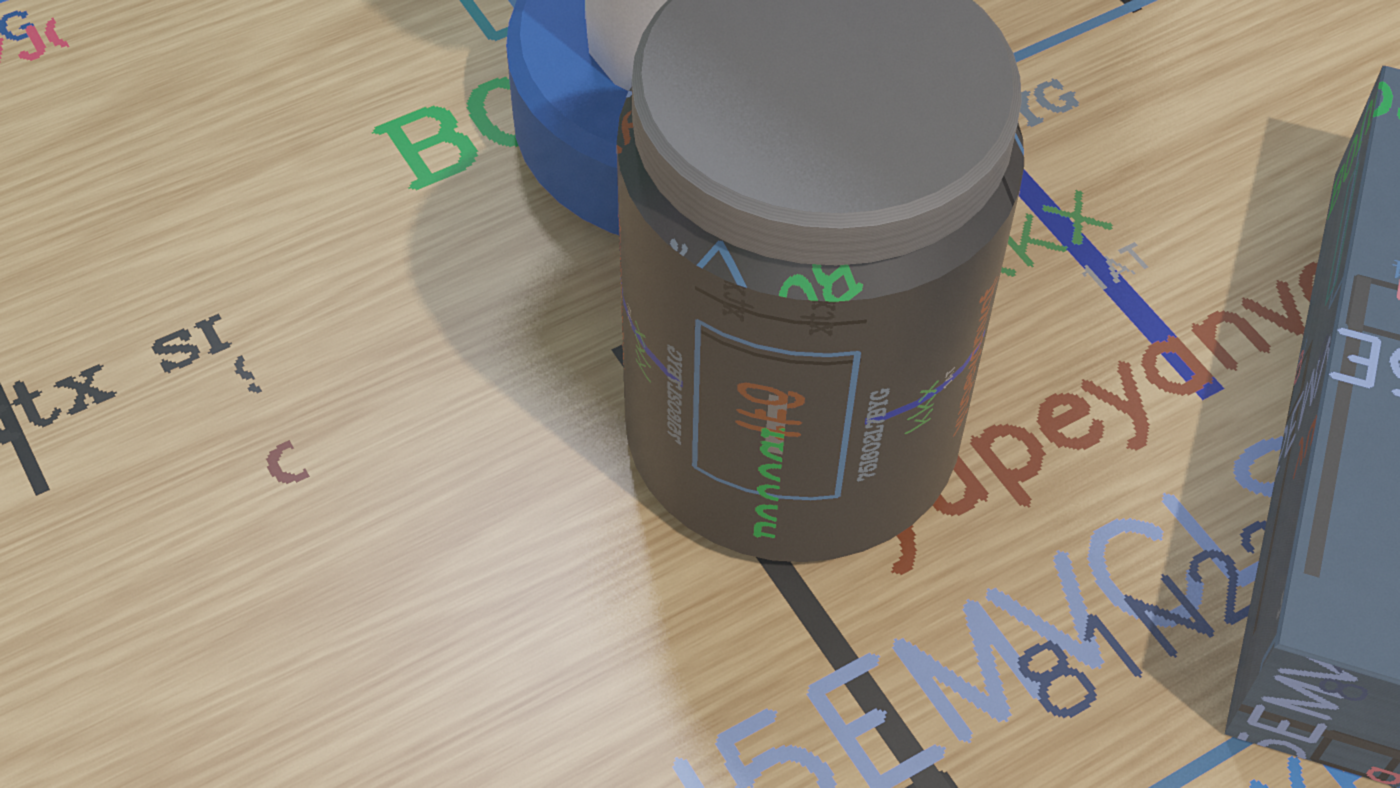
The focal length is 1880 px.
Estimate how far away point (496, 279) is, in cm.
50.4
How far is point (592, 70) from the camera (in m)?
0.501
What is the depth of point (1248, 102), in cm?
54.6
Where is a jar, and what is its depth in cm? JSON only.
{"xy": [810, 260], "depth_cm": 36.1}
